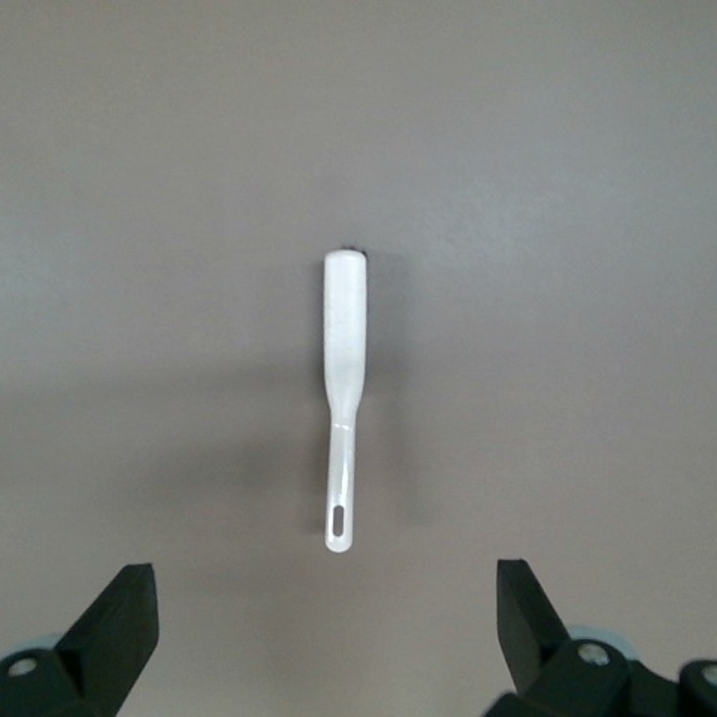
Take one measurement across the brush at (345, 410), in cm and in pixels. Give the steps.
Physical span ≈ 27.8 cm
Edge pixels: (345, 250), (345, 551)
Apparent span = 551 − 250 = 301 px
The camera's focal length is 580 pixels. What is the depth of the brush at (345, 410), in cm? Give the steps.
Depth = focal length × physical span ÷ apparent span = 580 × 27.8 ÷ 301 = 53.6 cm
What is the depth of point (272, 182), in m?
0.564
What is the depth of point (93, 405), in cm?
60.8
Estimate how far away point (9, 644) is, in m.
0.650
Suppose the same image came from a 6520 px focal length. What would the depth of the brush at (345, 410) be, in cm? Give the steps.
Depth = focal length × physical span ÷ apparent span = 6520 × 27.8 ÷ 301 = 602.2 cm
